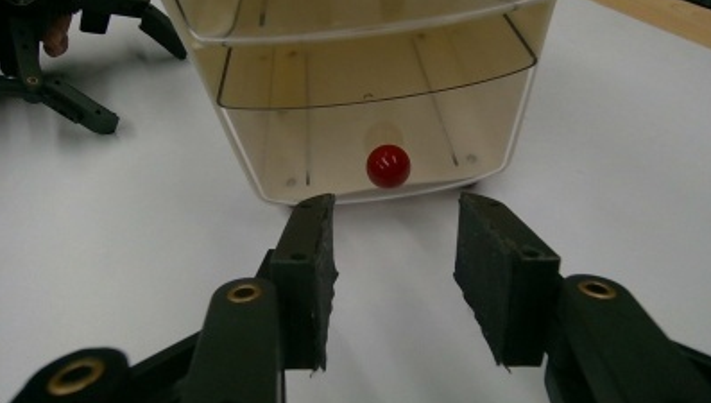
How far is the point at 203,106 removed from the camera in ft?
0.938

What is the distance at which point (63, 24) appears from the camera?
27.5cm

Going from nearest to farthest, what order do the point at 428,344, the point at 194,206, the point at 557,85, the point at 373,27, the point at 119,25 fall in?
the point at 373,27 → the point at 428,344 → the point at 194,206 → the point at 557,85 → the point at 119,25

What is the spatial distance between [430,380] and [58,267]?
198mm

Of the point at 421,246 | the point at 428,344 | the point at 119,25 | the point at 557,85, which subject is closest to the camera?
the point at 428,344

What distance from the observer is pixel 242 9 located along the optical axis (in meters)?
0.126

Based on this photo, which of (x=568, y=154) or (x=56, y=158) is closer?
(x=568, y=154)

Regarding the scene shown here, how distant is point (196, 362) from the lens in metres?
0.054

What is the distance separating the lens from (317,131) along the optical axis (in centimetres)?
16.4

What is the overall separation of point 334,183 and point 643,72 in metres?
0.233

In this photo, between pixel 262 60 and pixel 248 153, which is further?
pixel 248 153

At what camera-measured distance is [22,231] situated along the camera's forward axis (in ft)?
0.740

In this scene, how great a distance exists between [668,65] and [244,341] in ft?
1.082

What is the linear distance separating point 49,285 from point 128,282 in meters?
0.043

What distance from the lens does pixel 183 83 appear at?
30.7 cm

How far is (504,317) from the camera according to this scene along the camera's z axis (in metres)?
0.075

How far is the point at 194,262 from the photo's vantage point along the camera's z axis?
0.663 feet

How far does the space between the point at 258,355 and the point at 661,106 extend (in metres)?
0.287

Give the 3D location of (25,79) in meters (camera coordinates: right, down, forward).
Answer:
(-0.199, -0.074, 0.237)

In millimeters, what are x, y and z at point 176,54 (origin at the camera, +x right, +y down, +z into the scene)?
(-151, -124, 329)

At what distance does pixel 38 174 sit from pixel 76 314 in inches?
4.74

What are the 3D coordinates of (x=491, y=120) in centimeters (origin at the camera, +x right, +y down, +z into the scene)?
(6.1, -3.6, 17.3)
